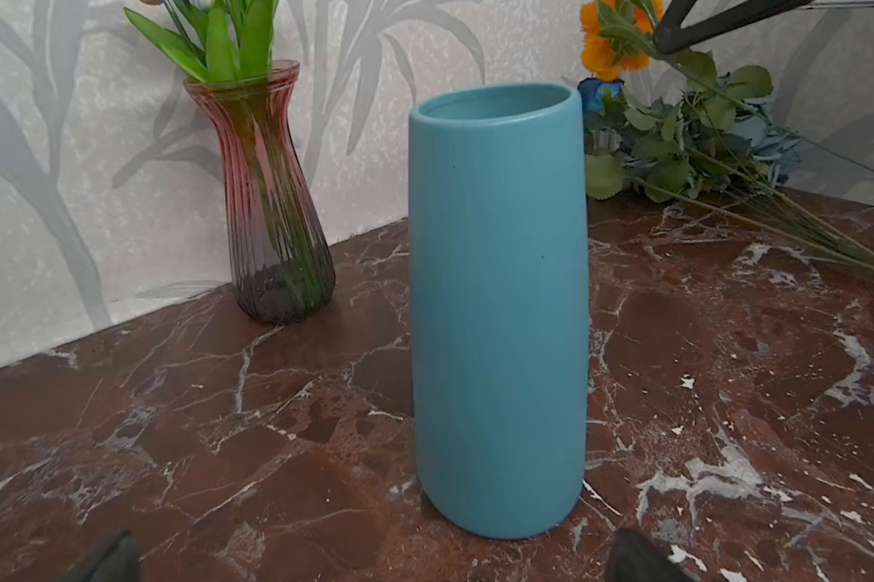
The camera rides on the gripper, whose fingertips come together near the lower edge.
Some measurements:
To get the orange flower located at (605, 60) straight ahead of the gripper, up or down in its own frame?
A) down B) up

B)

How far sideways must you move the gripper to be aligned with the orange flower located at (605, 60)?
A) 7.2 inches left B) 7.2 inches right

B)

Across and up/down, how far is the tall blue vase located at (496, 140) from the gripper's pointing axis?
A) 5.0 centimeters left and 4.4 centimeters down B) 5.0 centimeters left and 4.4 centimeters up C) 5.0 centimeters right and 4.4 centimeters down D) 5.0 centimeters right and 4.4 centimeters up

D)

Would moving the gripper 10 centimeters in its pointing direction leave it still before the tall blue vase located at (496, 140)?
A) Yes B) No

A)

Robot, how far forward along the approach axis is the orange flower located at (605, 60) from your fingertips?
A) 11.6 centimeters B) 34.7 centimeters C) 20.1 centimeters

B)

